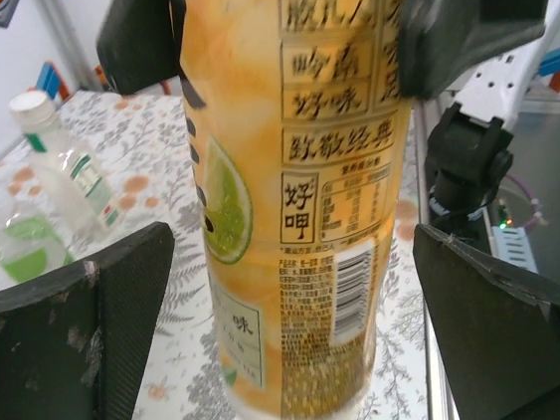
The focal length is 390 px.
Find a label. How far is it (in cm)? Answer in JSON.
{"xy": [87, 176], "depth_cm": 47.7}
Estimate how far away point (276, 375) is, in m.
0.119
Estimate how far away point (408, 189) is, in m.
0.564
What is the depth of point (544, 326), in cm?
6.9
